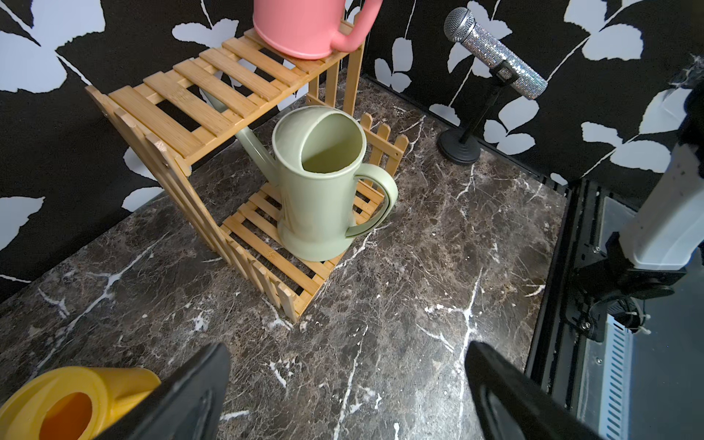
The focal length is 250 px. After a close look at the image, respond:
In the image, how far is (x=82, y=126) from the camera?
1.132 ft

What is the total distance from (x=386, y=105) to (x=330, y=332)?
0.582 meters

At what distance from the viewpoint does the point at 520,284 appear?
483mm

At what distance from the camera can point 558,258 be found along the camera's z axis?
522 millimetres

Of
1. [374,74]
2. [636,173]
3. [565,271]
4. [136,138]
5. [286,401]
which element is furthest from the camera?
[374,74]

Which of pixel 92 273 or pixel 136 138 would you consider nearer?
pixel 136 138

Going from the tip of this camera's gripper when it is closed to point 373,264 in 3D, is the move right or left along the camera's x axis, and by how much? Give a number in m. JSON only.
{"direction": "right", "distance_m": 0.051}

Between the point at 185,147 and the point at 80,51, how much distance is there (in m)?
0.264

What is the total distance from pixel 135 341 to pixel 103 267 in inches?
5.40

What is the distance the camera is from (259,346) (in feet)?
1.246

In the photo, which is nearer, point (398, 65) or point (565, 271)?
point (565, 271)

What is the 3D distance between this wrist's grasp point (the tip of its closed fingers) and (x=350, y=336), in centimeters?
33.5

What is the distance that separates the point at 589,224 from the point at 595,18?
0.406 m

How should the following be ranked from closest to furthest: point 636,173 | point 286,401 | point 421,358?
point 286,401 < point 421,358 < point 636,173

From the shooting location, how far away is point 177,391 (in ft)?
0.227

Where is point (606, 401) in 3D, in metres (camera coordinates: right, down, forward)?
(0.423, 0.287, 0.400)

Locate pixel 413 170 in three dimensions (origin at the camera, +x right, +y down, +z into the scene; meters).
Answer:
(0.164, -0.097, 0.598)

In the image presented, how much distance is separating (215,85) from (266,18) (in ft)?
0.273

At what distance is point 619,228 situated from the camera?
582 mm

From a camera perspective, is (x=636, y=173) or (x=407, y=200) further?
(x=636, y=173)

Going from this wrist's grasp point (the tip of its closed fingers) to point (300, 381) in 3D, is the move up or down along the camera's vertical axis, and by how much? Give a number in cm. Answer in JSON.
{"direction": "down", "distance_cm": 18.2}

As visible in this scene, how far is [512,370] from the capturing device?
0.075 m

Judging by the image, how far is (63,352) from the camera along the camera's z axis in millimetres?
346

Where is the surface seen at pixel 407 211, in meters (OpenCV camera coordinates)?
(0.134, -0.004, 0.536)

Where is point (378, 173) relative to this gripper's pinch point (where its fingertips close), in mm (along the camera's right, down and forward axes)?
(37, -93, 185)

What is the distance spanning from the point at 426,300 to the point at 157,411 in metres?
0.439

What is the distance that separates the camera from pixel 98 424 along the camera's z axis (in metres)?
0.231
